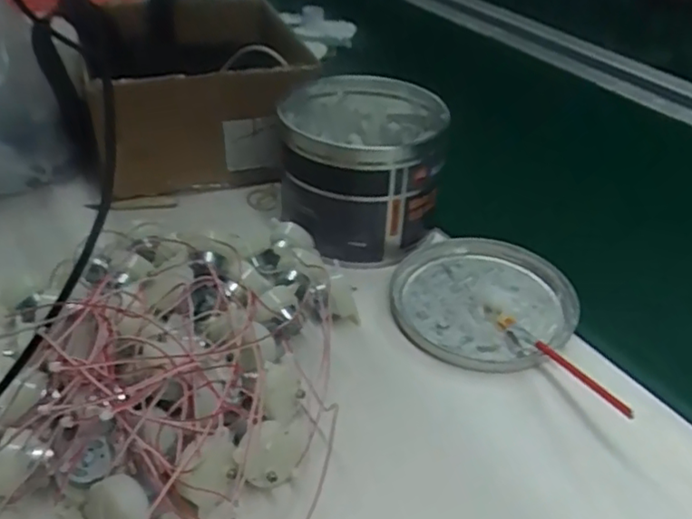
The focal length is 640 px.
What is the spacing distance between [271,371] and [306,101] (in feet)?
0.805

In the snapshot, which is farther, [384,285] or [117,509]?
[384,285]

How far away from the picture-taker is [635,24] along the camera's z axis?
133.4 centimetres

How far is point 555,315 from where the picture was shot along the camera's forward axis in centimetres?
45.1

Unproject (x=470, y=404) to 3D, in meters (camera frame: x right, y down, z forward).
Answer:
(0.074, 0.086, 0.377)

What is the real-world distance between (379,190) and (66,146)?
0.263 metres

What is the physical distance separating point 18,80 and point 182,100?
0.382 feet

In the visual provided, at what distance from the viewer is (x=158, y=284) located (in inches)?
16.05

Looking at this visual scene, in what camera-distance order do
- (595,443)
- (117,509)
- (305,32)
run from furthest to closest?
(305,32) > (595,443) > (117,509)

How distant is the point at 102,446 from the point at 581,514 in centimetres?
24.5

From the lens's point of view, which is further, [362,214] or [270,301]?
[362,214]

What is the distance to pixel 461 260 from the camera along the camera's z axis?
49.8 cm

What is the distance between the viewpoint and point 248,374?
0.370 metres

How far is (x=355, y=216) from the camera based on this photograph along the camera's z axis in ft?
1.519

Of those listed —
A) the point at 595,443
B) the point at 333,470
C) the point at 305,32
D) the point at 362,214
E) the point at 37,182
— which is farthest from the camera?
the point at 305,32

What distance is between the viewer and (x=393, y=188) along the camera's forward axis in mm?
450

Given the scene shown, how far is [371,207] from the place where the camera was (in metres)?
0.458

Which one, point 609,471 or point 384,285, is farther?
point 384,285

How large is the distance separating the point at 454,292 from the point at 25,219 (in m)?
0.341

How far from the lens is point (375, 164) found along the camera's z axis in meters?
0.432

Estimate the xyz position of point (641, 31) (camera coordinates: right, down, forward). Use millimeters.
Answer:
(629, -485, 1333)

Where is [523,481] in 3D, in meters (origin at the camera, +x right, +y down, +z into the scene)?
(0.095, 0.119, 0.339)

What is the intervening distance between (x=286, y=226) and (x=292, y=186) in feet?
0.126
